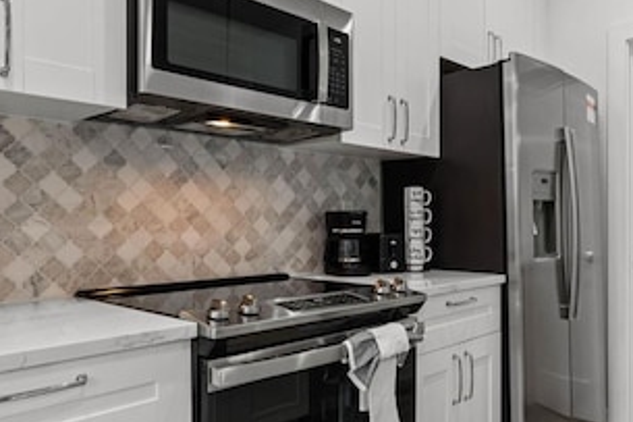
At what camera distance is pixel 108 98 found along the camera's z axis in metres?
1.72

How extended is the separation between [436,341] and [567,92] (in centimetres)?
146

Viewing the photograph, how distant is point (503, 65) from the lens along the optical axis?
2.54m

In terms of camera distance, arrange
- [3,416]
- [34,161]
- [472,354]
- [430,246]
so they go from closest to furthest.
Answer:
[3,416] < [34,161] < [472,354] < [430,246]

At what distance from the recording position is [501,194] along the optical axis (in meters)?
2.55

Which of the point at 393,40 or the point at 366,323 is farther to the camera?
the point at 393,40

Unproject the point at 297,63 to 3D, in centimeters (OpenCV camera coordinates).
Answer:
(-5, -49, 210)

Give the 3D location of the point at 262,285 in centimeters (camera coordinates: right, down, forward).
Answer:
(-18, 27, 224)

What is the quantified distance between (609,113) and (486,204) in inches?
50.3

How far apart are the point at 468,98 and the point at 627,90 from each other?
1.22 m

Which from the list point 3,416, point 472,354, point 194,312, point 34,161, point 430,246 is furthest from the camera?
point 430,246

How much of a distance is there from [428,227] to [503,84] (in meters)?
0.71

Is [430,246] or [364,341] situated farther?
[430,246]

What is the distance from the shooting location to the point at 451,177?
9.01 ft

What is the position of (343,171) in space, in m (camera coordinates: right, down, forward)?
(0.14, -0.18, 2.87)

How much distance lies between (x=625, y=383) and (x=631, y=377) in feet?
0.19

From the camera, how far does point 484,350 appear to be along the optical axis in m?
2.44

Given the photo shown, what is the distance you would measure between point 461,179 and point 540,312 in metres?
0.68

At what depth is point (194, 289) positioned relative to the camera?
7.24ft

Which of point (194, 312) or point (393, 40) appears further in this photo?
point (393, 40)

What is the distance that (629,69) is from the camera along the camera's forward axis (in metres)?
3.29

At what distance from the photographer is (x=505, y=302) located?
2555 millimetres

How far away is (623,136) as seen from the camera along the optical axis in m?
3.28
